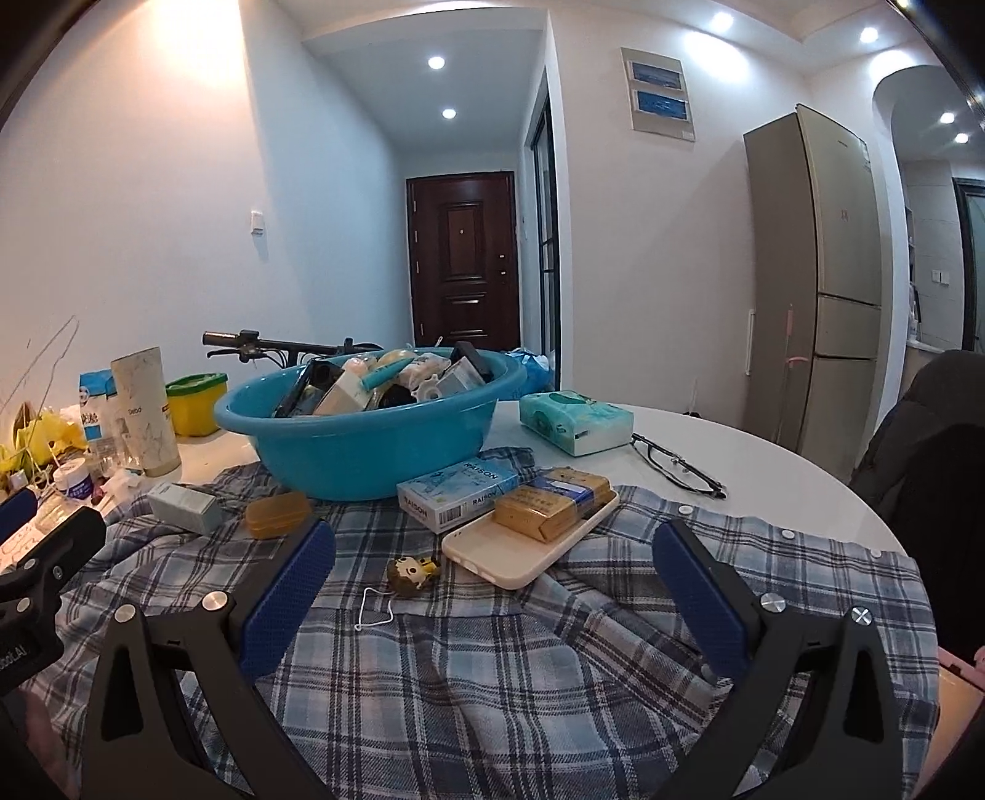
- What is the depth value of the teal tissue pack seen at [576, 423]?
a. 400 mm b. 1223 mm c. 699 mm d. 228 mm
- a
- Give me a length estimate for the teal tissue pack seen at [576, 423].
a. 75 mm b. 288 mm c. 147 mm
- c
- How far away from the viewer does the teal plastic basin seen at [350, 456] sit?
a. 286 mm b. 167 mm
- a
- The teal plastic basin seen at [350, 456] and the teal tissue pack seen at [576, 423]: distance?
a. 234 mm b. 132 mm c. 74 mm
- a
